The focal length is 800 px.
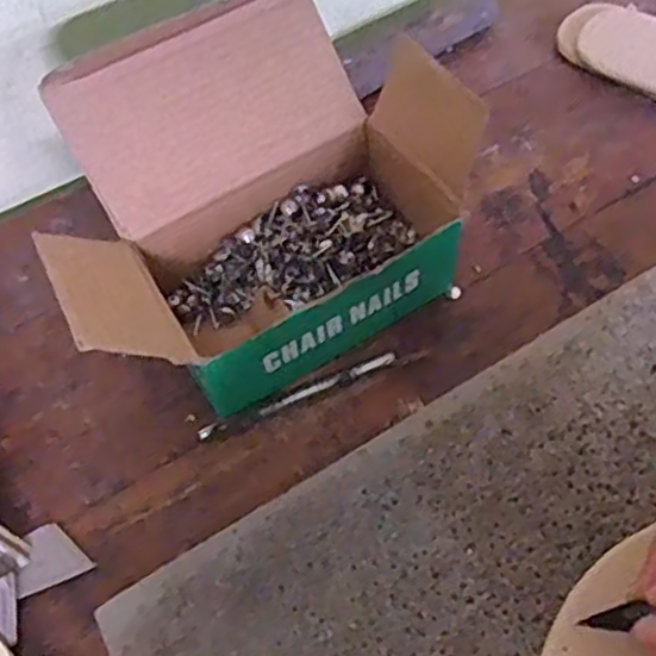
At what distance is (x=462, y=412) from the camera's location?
1.011 ft

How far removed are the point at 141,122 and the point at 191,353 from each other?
0.098m

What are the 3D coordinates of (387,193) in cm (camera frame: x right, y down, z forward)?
(2.8, -6.2, 37.1)

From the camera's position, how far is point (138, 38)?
309 mm

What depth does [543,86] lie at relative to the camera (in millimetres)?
425

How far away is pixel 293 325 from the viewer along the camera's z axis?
1.029ft

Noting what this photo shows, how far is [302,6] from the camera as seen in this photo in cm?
33.6

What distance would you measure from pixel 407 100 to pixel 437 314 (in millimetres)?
92

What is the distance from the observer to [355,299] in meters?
0.321

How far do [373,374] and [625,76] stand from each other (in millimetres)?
212

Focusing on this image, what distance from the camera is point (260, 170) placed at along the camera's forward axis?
34.2 cm

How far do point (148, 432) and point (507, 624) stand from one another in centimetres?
15.8

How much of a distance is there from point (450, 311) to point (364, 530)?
0.111 metres

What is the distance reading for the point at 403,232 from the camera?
36.3 cm

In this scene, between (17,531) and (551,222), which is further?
(551,222)

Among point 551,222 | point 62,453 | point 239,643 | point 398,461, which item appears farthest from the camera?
point 551,222

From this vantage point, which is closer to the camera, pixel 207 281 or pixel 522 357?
pixel 522 357

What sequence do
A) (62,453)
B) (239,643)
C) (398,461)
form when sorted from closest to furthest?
(239,643), (398,461), (62,453)

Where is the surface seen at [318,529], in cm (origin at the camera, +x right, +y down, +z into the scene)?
(-0.3, 7.2, 28.8)

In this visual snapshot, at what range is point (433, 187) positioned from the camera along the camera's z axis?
0.331 meters

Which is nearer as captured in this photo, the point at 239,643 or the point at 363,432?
the point at 239,643

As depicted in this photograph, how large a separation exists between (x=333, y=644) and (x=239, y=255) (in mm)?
168

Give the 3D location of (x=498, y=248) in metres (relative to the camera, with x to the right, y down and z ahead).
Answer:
(0.078, -0.037, 0.370)
